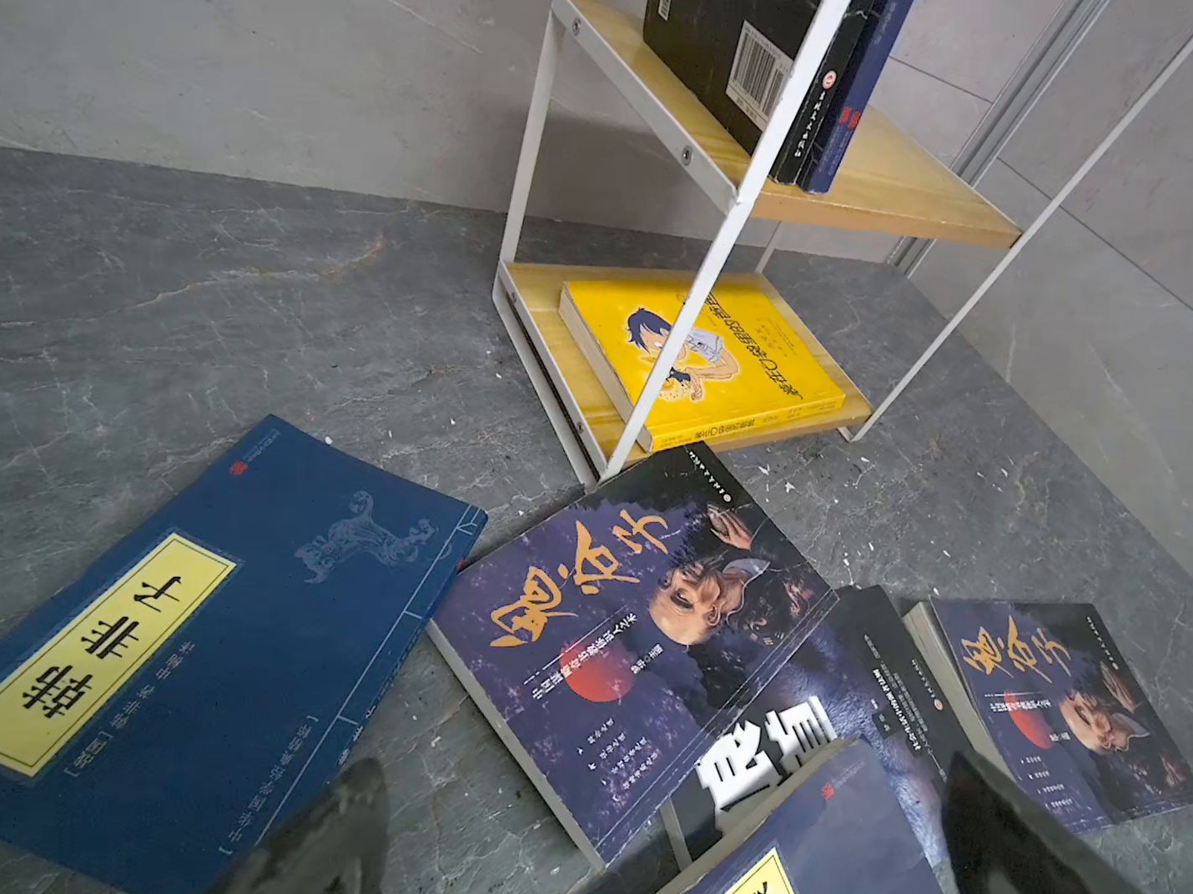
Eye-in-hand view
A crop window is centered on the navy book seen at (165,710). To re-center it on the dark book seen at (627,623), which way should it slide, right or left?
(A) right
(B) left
(A)
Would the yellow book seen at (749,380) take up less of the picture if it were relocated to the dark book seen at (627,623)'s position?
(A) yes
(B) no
(B)
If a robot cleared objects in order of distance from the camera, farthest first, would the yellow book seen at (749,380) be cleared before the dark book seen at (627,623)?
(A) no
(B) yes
(B)
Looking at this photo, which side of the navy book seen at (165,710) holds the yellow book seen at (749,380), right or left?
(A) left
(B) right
(B)
